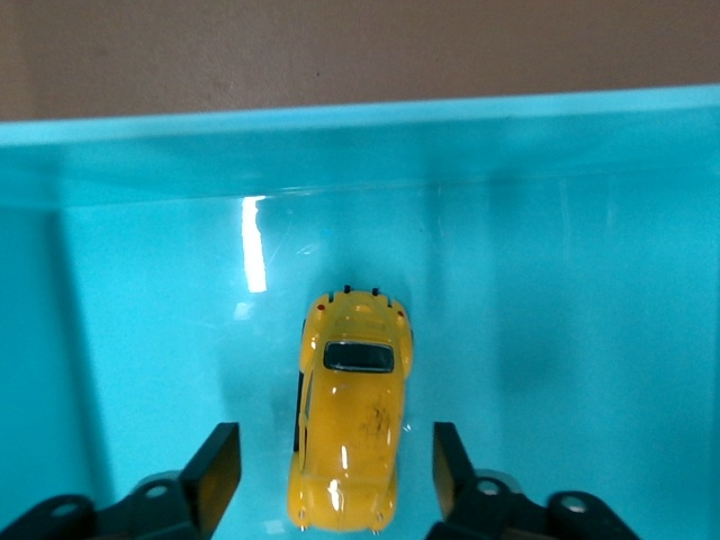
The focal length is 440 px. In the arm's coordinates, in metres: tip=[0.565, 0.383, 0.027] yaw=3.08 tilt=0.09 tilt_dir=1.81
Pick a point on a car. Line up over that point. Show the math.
Car: at (348, 411)
Spot straight below the gripper: (336, 439)
Gap right in the image ≈ 0.006 m
Gap up in the image ≈ 0.016 m
Image right, in the arm's axes = (cos(yaw), sin(yaw)) = (cos(3.08), sin(3.08)) = (-0.998, 0.062)
Image up, in the arm's axes = (-sin(yaw), cos(yaw)) = (-0.062, -0.998)
Move = gap right × image right + gap up × image up = 0.006 × (-0.998, 0.062) + 0.016 × (-0.062, -0.998) = (-0.007, -0.016) m
Goal = tip + move = (0.565, 0.383) + (-0.007, -0.016) = (0.558, 0.367) m
Length of the move = √((-0.007)² + (-0.016)²) = 0.017 m
Lined up already (within 0.02 m)? 0.017 < 0.02, so yes
